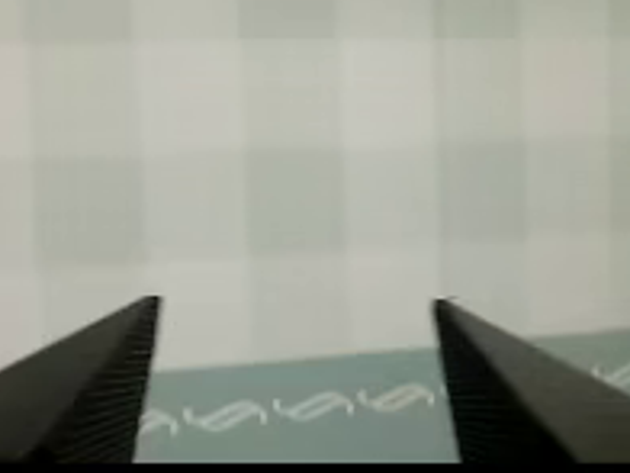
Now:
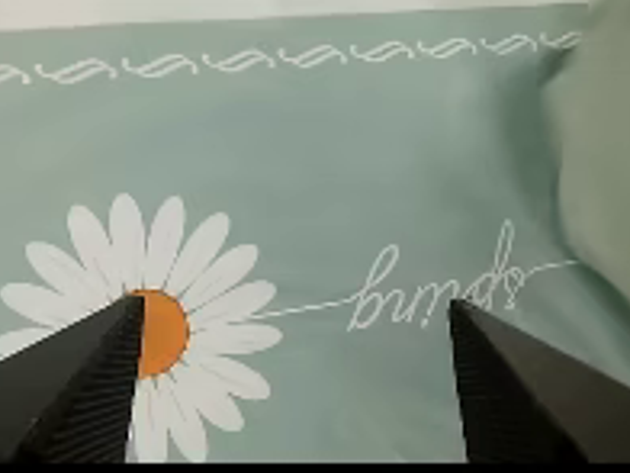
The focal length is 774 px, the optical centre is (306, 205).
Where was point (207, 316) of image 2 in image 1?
out of view
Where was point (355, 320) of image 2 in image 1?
out of view
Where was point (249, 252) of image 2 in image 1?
out of view
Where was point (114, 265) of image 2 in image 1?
out of view
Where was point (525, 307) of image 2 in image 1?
out of view
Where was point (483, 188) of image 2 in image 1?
out of view
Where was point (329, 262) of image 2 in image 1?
out of view
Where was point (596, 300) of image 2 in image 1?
out of view
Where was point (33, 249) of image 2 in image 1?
out of view
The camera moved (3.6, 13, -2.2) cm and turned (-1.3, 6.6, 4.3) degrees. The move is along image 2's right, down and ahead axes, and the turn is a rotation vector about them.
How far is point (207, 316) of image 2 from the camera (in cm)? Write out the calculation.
Match in image 1: out of view, so can't triangulate
Depth: about 33.9 cm
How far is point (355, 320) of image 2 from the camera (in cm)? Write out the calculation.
Match in image 1: out of view, so can't triangulate
Depth: about 36.1 cm
